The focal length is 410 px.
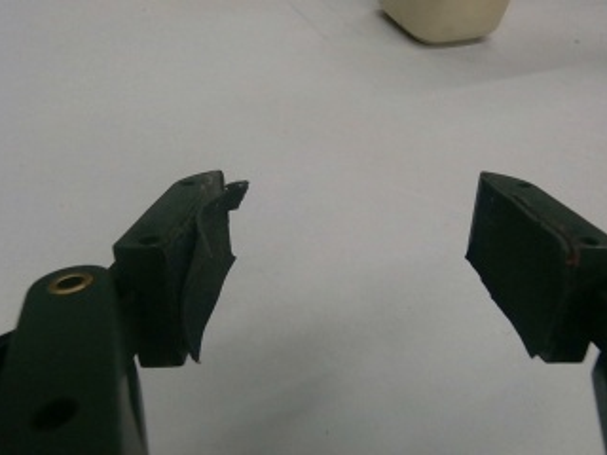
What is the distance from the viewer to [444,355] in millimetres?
144

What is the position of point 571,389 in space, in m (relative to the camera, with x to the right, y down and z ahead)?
(0.095, 0.057, 0.138)

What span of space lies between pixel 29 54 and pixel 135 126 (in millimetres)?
96

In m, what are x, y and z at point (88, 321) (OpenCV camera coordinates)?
(-0.033, 0.014, 0.065)

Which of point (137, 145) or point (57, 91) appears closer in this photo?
point (137, 145)

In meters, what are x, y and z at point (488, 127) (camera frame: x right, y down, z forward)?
(0.111, -0.060, 0.240)

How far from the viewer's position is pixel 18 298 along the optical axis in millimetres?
148

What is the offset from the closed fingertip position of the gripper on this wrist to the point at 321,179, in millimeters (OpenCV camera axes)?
(-3, -19, 92)

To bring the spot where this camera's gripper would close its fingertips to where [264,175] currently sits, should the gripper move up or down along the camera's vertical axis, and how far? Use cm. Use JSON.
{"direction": "up", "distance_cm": 2.0}

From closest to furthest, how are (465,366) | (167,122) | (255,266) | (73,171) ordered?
(465,366) → (255,266) → (73,171) → (167,122)

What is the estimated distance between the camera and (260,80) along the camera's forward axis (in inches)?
9.92

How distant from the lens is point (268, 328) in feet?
0.481

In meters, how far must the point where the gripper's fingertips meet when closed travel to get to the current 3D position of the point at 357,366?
0.061

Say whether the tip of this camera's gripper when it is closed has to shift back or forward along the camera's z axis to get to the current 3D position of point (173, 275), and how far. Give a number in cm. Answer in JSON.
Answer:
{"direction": "back", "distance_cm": 2.8}

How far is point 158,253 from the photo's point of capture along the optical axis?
0.247 ft

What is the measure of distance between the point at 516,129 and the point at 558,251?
7.74 inches

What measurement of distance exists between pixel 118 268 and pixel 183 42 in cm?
24.0

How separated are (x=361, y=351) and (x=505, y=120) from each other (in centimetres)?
18.4

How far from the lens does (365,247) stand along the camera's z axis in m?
0.173

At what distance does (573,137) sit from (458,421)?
0.660 feet

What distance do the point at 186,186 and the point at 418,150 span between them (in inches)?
6.04

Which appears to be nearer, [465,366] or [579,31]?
[465,366]

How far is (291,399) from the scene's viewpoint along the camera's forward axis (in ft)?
0.430

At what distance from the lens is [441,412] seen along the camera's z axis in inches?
5.15

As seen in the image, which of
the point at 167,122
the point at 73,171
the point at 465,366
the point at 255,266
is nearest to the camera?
the point at 465,366

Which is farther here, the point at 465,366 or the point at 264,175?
the point at 264,175

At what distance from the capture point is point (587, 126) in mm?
252
